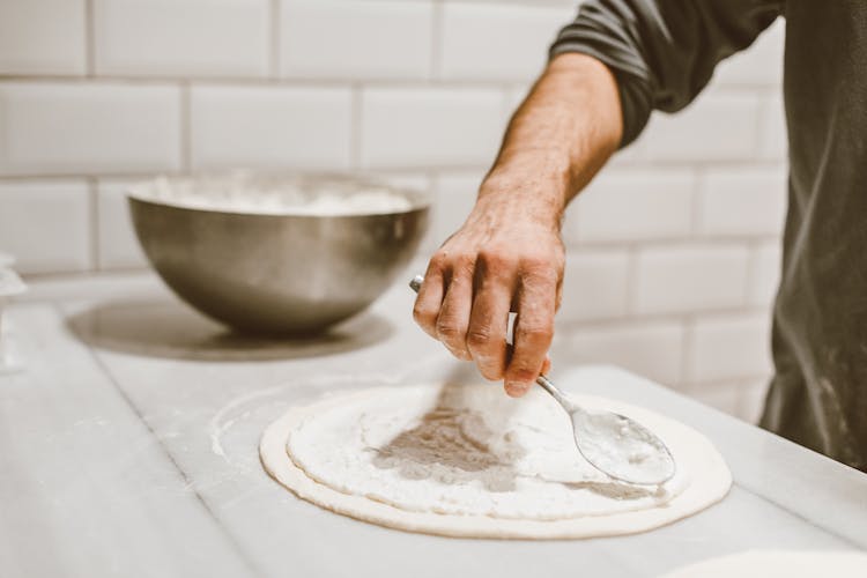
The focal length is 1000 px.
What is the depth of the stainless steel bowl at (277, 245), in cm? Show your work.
Opposite edges: (129, 217), (429, 217)
Physical size: about 29.6 cm
Apparent size = 429 - 129 = 300 px
Distance = focal length * physical size / apparent size = 1000 * 29.6 / 300 = 98.7 cm
